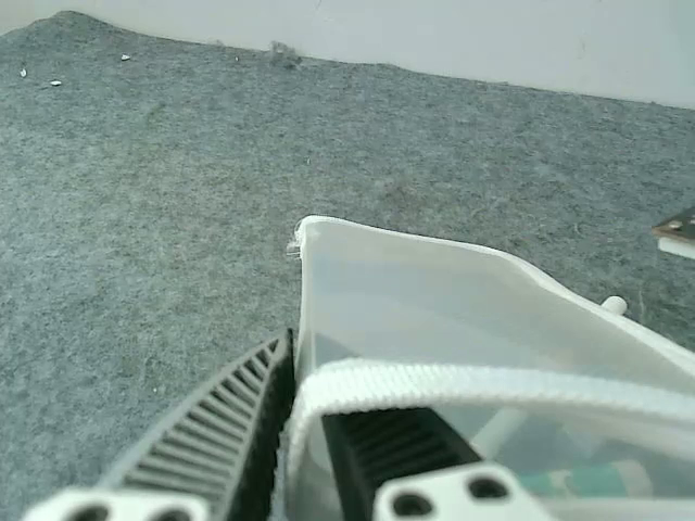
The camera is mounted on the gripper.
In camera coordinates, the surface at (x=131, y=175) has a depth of 381 mm.
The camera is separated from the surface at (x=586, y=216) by 348 mm.
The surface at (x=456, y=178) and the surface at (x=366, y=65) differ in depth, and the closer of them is the surface at (x=456, y=178).
